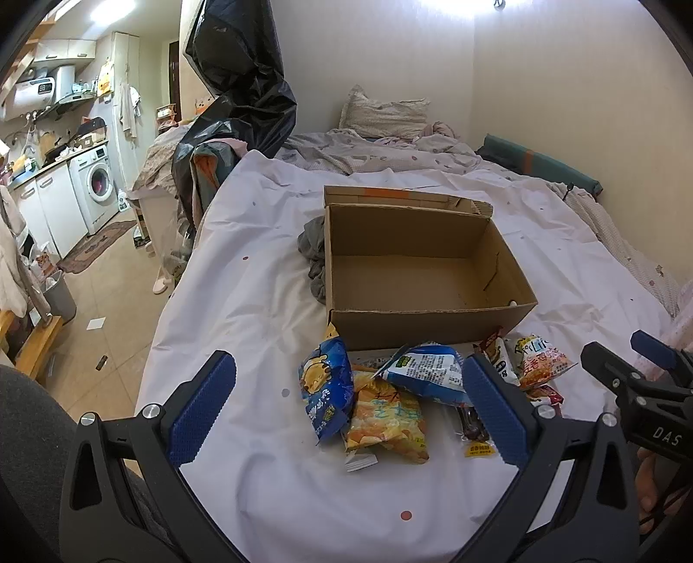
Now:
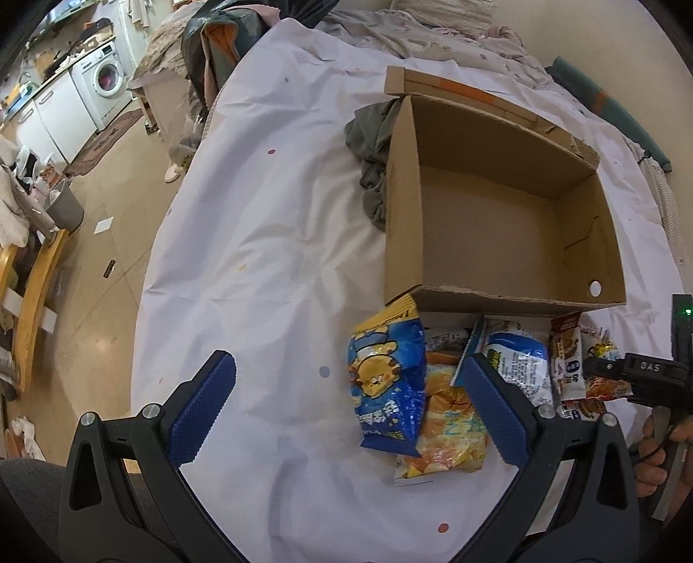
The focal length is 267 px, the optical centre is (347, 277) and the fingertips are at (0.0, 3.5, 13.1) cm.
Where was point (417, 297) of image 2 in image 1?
[336, 324]
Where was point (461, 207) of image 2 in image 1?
[382, 278]
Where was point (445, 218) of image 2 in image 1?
[369, 288]
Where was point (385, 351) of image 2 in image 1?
[319, 360]
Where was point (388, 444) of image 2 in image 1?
[330, 428]
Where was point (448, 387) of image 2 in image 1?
[370, 383]
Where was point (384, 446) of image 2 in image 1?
[329, 432]
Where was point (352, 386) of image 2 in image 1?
[302, 392]
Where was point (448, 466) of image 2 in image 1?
[382, 439]
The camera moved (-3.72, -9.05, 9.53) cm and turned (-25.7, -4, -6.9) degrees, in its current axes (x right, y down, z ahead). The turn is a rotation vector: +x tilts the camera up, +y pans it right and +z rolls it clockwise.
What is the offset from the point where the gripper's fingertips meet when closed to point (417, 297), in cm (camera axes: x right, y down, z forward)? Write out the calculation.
In image 1: (336, 324)
Lens distortion: small
Without the rotation = (336, 324) rotated by (25.7, 4, 6.9) degrees = (357, 202)
Shift in y = 202 - 297 = -95 px
Pixels from centre = 202 - 277 = -75 px
Depth = (focal length × move down - pixels from centre × move ahead) / shift = (267 × (-9.05) - (-75) × 9.53) / (-95) = (-2416.35 - (-714.75)) / (-95) = -1701.6 / (-95) = 17.9 cm
Right of the camera = (x - centre x) × depth / focal length = (417 - 347) × 17.9 / 267 = 4.7 cm
Down from the camera = (y - centre y) × depth / focal length = (297 - 277) × 17.9 / 267 = 1.3 cm
Offset = (right, down, depth) - fingertips = (4.7, 1.3, 17.9) - (0.0, 3.5, 13.1) = (4.7, -2.2, 4.8) cm
Would closing now pinch that exact spot? no
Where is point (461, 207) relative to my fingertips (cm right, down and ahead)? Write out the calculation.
In image 1: (382, 278)
Lens distortion: too large to triangulate
Depth by eye ≈ 28.7 cm
Right of the camera ≈ 13.4 cm
Down from the camera ≈ -8.2 cm
Offset = (right, down, depth) - fingertips = (13.4, -8.2, 28.7) - (0.0, 3.5, 13.1) = (13.4, -11.7, 15.6) cm
Would closing now pinch that exact spot? no
